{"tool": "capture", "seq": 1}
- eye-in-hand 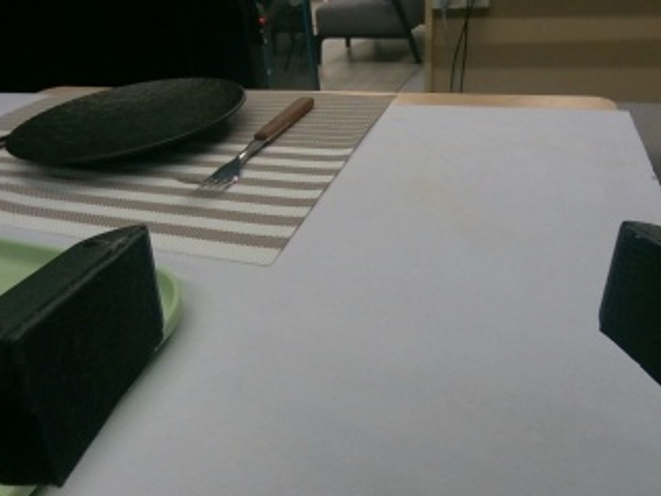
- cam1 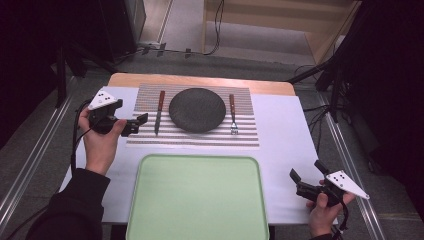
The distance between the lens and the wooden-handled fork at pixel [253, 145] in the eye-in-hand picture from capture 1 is 0.373m.
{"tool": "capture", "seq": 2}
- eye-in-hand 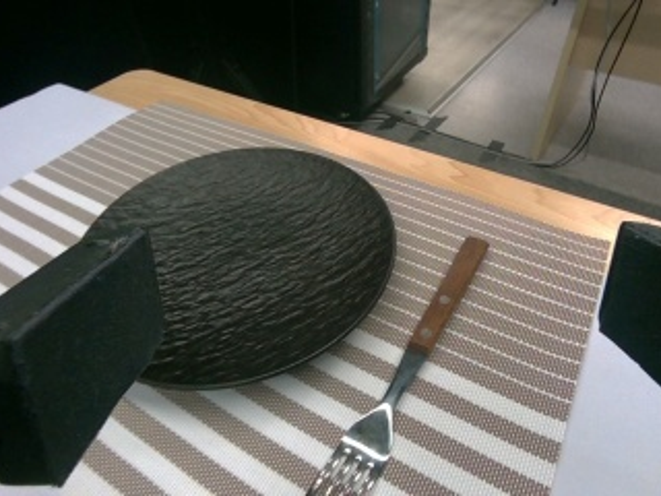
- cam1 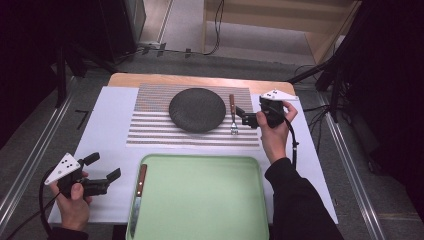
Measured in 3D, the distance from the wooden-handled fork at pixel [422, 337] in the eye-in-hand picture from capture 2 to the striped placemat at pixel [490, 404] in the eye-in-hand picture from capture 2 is 0.049m.
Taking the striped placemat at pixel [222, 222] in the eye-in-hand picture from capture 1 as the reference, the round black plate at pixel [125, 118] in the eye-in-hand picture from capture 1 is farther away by 0.165m.
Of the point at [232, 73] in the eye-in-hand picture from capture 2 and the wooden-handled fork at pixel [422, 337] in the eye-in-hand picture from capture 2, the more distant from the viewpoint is the point at [232, 73] in the eye-in-hand picture from capture 2.
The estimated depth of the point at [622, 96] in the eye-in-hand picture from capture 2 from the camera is 1.789m.
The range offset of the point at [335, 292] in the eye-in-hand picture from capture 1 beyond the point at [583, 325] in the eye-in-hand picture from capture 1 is 0.037m.
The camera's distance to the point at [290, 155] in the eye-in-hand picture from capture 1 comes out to 0.361m.
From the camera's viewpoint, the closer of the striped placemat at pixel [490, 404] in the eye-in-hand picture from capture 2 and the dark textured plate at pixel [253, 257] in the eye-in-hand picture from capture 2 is the striped placemat.
